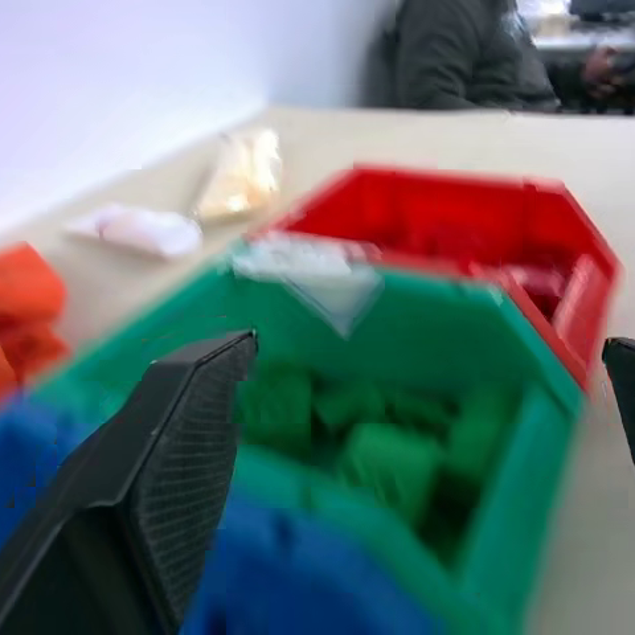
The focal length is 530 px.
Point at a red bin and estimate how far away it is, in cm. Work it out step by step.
Pixel: (517, 234)
Edges: (338, 177), (607, 301)
Span in the image = √((607 − 338)² + (301 − 177)²) = 296 px
Actual span ≈ 19.0 cm
Depth = focal length × actual span / span in the image = 530 × 19.0 / 296 = 34.0 cm
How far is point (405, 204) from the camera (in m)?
0.357
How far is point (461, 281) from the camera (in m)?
0.220
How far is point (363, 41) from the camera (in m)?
0.900
